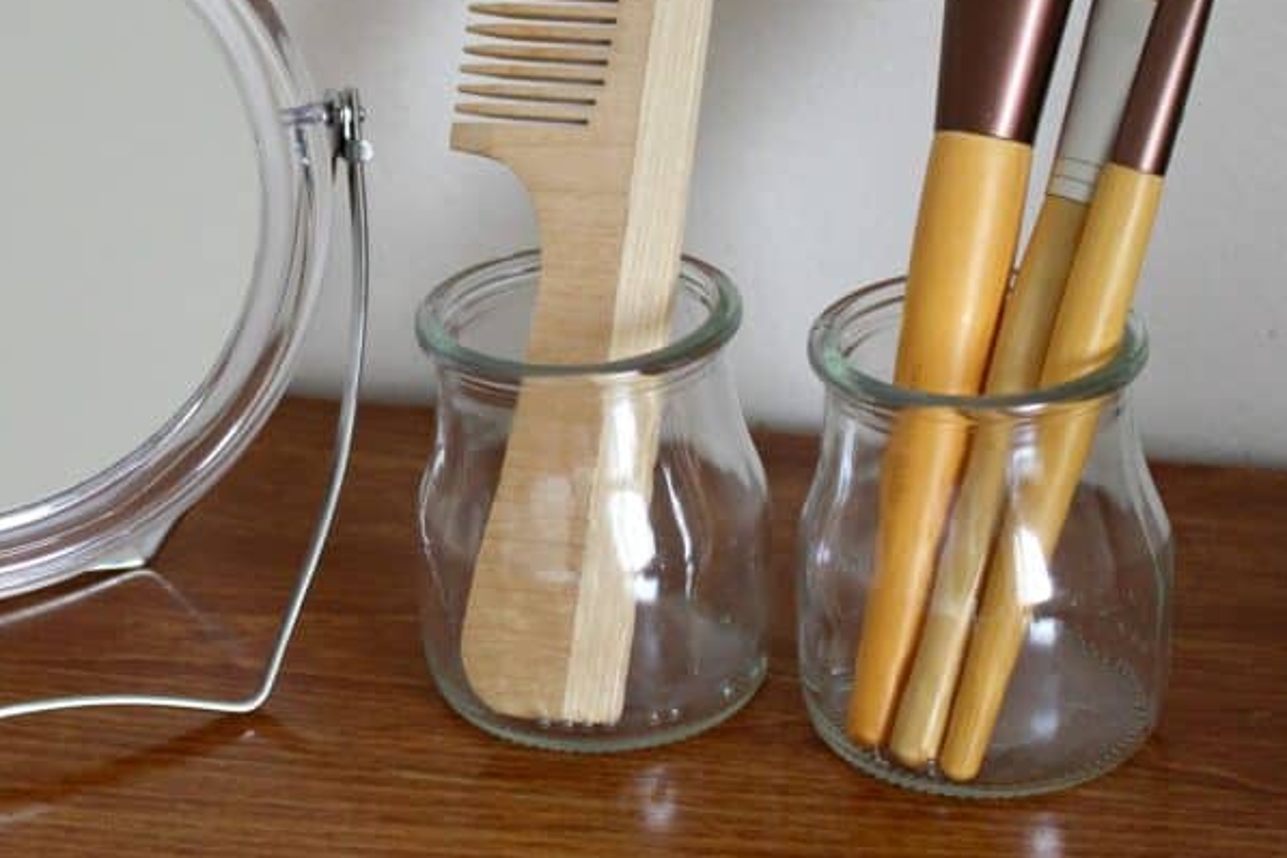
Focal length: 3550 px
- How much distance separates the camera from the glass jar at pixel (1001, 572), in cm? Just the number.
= 57.4
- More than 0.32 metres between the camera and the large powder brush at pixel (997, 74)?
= Yep.
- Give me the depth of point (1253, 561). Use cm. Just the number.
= 64.5
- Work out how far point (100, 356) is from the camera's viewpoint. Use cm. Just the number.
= 64.5
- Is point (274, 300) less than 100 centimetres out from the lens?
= Yep.
